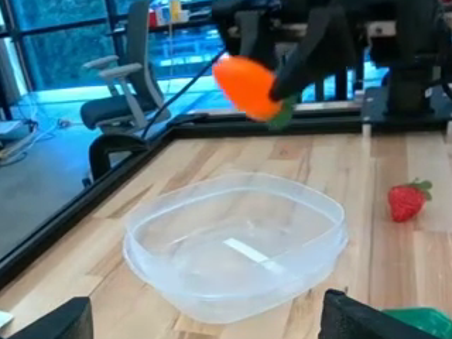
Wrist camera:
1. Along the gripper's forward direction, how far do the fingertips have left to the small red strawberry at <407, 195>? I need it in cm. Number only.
32
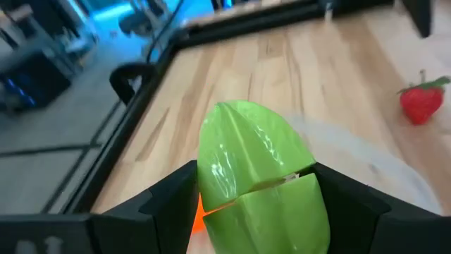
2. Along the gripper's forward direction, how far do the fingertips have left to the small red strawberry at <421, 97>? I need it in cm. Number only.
11
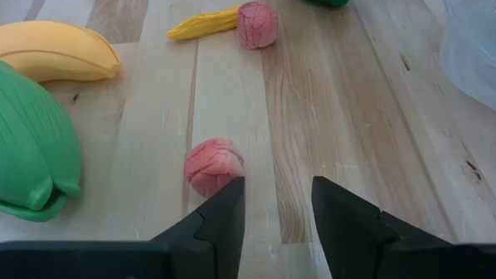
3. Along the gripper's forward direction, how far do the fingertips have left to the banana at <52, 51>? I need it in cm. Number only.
7
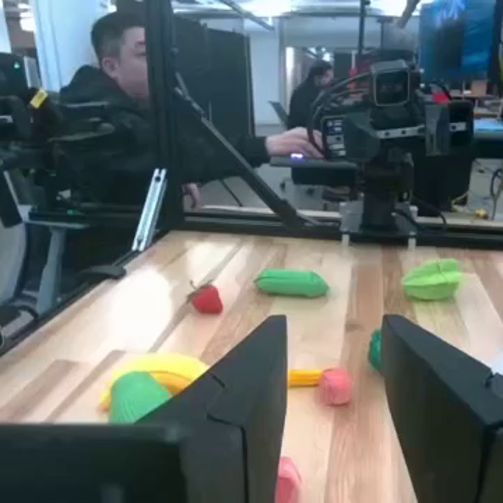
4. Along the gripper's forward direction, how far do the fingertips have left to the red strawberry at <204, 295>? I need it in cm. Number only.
36
